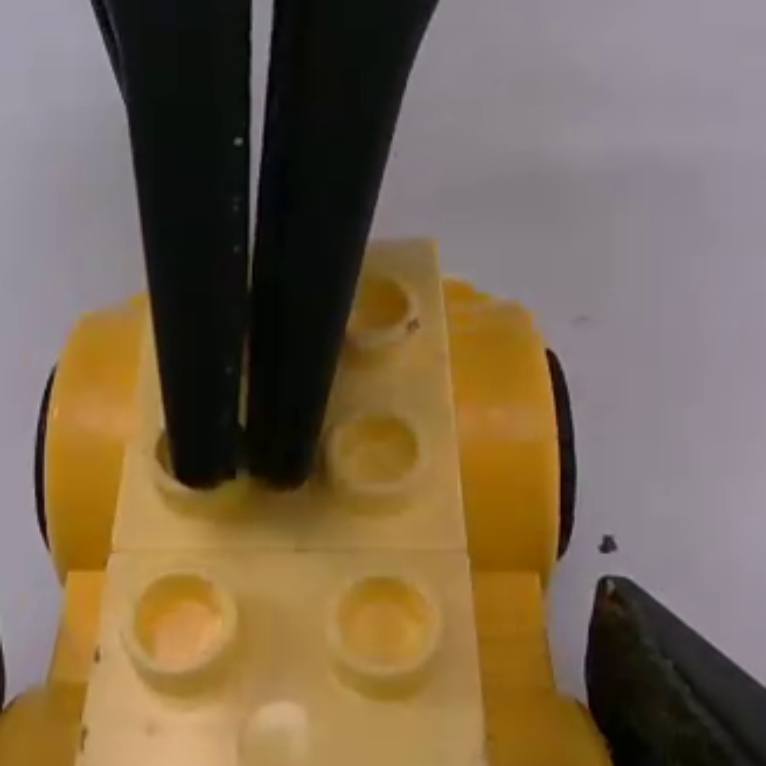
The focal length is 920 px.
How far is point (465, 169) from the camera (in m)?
0.168
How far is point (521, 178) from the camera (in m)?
0.165
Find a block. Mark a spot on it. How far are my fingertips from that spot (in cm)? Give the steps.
Where the fingertips would meet: pixel (299, 638), depth ~ 9.5 cm
Block: pixel (286, 699), depth ~ 7.0 cm
Forward = object depth - fingertip depth = 7.0 - 9.5 = -2.5 cm
Right of the fingertips ~ -0.1 cm
Down from the fingertips ~ -0.4 cm
Distance = sqrt(forward**2 + right**2 + down**2) = sqrt((-2.5)**2 + (-0.1)**2 + (-0.4)**2) = 2.5 cm
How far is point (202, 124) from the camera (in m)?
0.066
